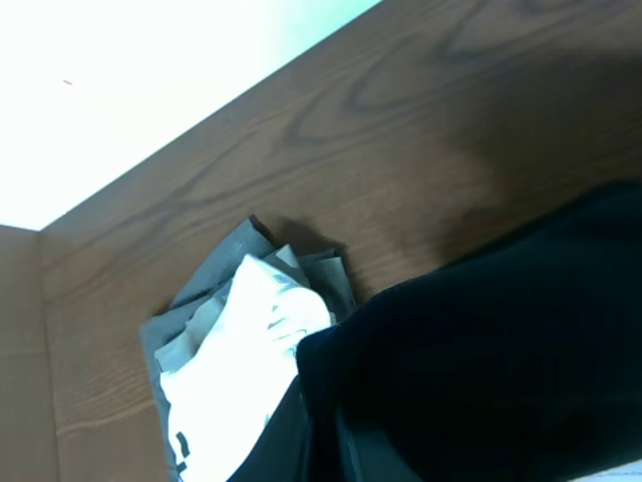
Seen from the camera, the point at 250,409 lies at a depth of 39.1 cm.
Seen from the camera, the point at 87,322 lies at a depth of 67.4 cm.
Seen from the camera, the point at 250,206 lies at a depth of 55.3 cm.
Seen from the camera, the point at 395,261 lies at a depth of 45.3 cm.
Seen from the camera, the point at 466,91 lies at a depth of 44.2 cm.
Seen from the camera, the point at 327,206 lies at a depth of 50.0 cm.
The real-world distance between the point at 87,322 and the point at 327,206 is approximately 44.0 cm.
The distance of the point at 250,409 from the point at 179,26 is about 40.1 cm.
